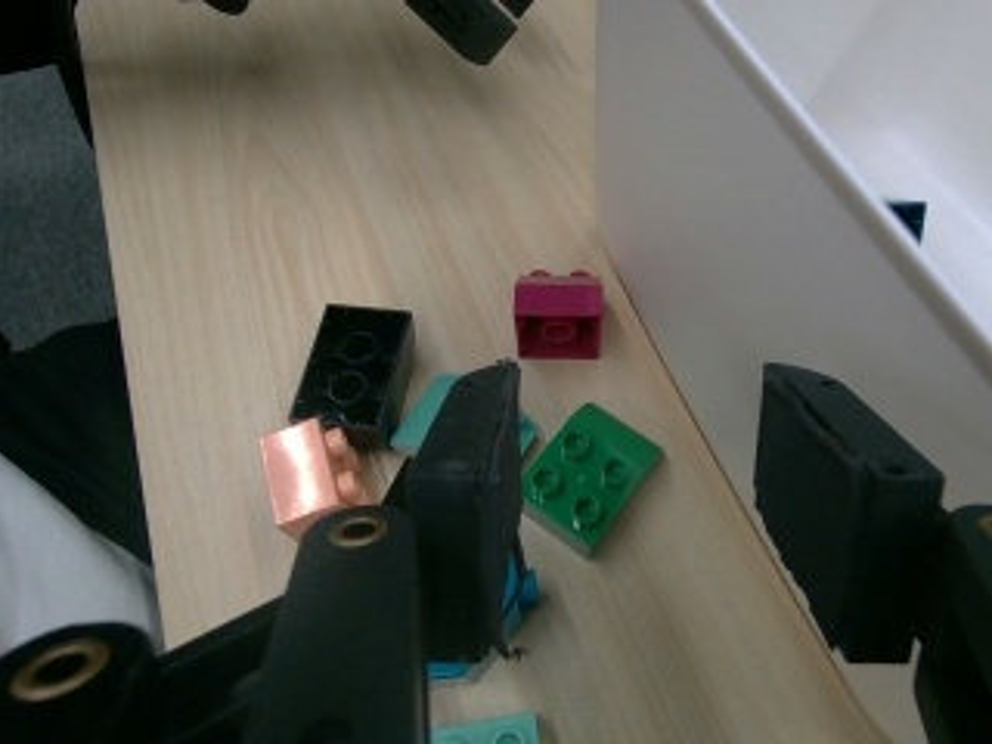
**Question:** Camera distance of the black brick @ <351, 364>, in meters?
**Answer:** It's 0.238 meters away.

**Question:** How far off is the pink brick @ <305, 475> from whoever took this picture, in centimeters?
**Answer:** I'd say 20.5 centimeters.

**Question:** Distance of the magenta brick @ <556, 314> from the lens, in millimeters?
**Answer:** Approximately 236 millimeters.

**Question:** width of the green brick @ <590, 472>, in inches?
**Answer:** Roughly 1.3 inches.

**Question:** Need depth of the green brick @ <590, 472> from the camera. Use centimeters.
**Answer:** 22.0 centimeters from the camera.

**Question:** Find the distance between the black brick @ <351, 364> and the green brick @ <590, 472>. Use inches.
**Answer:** approx 3.7 inches

